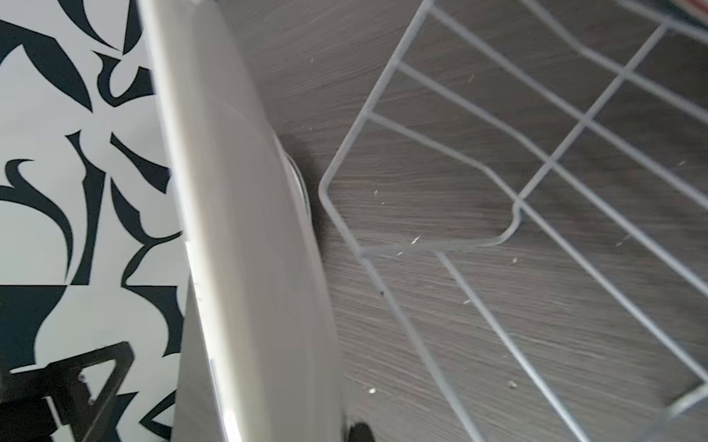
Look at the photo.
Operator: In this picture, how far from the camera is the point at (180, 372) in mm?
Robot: 641
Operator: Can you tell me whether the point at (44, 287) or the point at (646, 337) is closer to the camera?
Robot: point at (646, 337)
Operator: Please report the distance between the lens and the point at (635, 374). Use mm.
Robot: 208
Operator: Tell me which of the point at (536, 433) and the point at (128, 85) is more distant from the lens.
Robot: point at (128, 85)
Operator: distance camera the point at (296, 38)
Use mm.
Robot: 477
